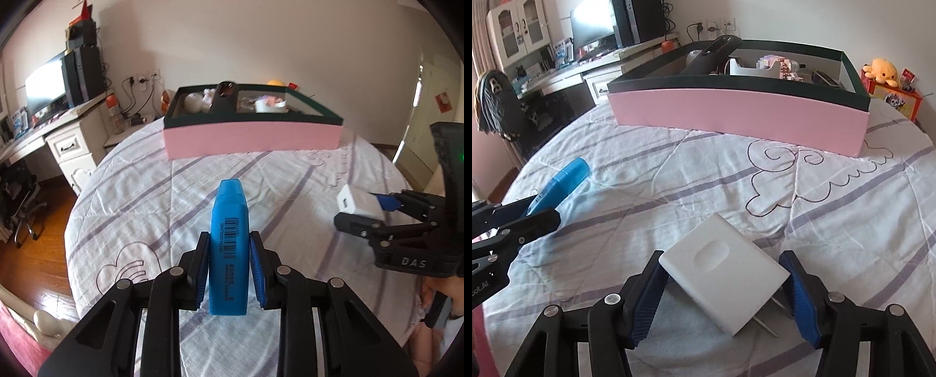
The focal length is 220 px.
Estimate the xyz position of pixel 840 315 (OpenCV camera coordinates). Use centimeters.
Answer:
(4.6, 4.4, 5.7)

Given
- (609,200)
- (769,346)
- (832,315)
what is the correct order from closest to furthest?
(832,315), (769,346), (609,200)

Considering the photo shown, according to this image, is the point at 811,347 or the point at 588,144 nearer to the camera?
the point at 811,347

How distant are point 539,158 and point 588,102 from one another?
2.04 m

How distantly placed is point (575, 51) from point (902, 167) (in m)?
2.21

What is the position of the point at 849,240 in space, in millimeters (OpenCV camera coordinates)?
(86, 30, 110)

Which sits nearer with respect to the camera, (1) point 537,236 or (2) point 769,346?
(2) point 769,346

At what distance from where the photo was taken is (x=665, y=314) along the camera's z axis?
0.332 feet

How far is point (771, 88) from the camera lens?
162mm

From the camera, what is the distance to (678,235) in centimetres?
13.6

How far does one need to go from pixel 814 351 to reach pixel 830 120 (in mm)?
163

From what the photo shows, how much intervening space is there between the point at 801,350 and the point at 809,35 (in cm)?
131.0

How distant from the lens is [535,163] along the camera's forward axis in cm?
24.5

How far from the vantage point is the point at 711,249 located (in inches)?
3.87

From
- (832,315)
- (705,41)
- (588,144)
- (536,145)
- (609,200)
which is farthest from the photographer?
(536,145)

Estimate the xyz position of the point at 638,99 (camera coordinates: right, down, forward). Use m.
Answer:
(-0.073, -0.099, 0.228)

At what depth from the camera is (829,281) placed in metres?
0.10

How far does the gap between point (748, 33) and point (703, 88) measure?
1168 millimetres

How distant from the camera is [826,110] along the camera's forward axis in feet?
0.49

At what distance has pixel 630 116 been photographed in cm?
25.2

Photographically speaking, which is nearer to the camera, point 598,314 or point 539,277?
point 598,314

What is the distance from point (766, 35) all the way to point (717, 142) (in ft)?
3.85

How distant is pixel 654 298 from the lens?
0.09 m
